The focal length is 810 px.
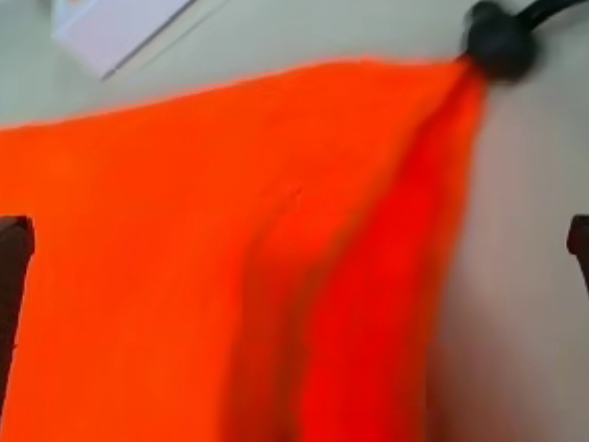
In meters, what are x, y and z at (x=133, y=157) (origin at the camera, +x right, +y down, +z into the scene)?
(-0.043, -0.017, 0.214)

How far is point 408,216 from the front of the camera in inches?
6.14

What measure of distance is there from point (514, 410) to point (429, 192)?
0.045 metres

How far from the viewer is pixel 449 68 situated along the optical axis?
16.9cm

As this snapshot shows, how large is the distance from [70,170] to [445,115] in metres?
0.116

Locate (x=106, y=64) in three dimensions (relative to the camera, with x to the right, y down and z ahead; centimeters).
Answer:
(-7.2, -6.0, 30.3)

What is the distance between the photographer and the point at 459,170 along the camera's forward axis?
165mm

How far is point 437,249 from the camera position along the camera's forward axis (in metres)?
0.157

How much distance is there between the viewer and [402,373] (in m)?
0.142

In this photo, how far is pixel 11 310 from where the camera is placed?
93 mm

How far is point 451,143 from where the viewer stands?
0.548 ft

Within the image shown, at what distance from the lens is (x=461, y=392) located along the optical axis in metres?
0.142

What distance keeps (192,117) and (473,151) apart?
7.6 centimetres

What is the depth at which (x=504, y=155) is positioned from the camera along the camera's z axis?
0.163 metres

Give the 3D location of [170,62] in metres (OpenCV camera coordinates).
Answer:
(-0.044, -0.056, 0.280)
